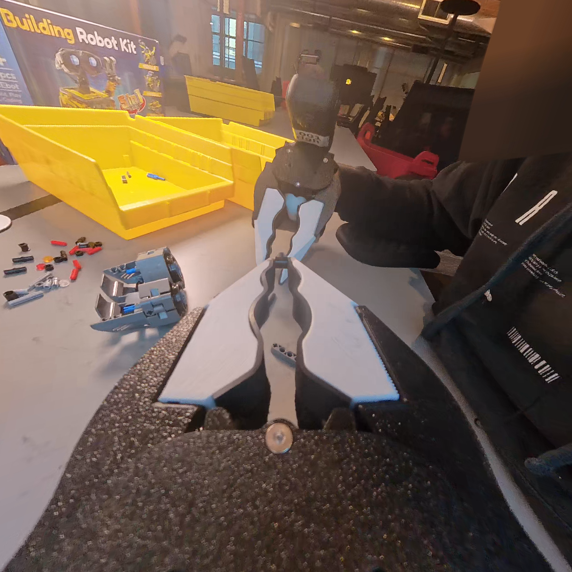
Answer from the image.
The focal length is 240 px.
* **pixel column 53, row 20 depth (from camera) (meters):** 0.395
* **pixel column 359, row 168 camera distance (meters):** 0.369
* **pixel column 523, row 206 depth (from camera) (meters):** 0.229
